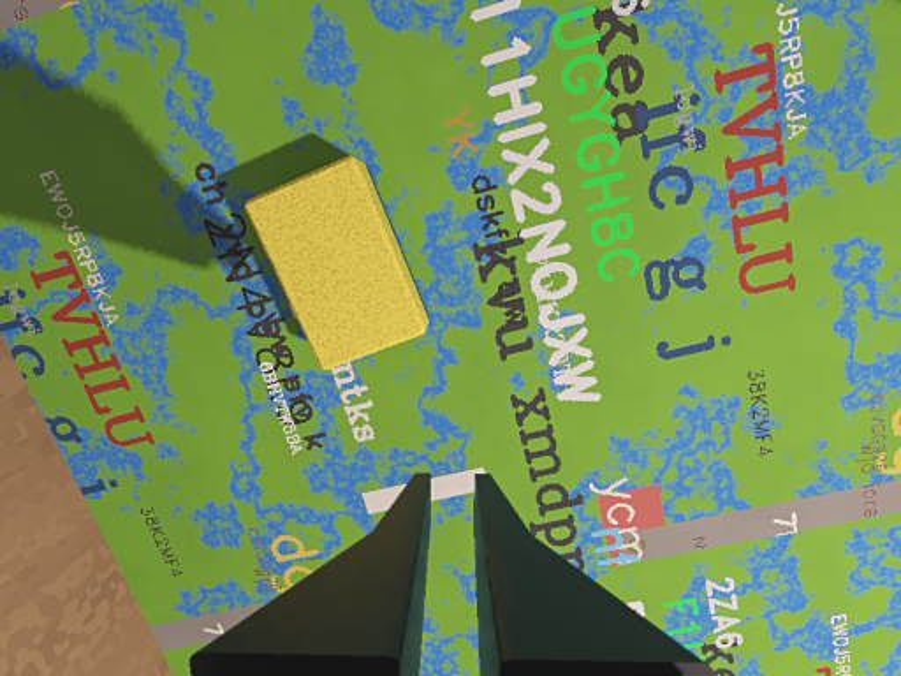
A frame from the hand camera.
[request] With a tolerance of 30mm, is the gripper pointed at the sponge? (Y/N)
[reply] N.
[request] How far away from the viewer does the sponge sit, in millimetres?
[reply] 212mm.
[request] How far must the end effector move forward until its tips are level with the spot at (439, 479), in millimetres?
[reply] 129mm.
[request] Is the spot at (717, 303) higher or lower than the gripper's aim point in the wrist camera, and by what distance, in millimetres?
[reply] Up: 39mm.
